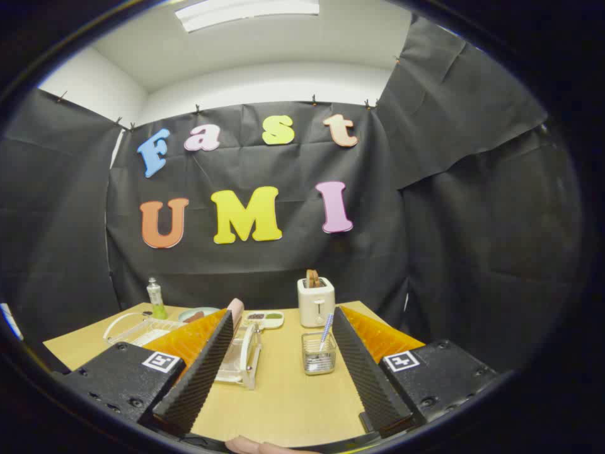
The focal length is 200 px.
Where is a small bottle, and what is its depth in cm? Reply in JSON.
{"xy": [155, 297], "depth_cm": 68.2}
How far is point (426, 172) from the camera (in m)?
0.749
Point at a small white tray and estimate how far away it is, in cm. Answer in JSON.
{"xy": [265, 319], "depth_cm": 73.2}
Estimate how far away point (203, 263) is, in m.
0.979
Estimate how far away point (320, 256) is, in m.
1.022
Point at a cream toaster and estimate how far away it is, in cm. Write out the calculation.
Position in the image: (316, 302)
Edge pixels: (298, 303), (334, 301)
Apparent size = sqrt((334 - 298)**2 + (303 - 301)**2) = 36 px
Physical size ~ 12.1 cm
Distance from the camera = focal length * physical size / apparent size = 200 * 12.1 / 36 = 67.2 cm
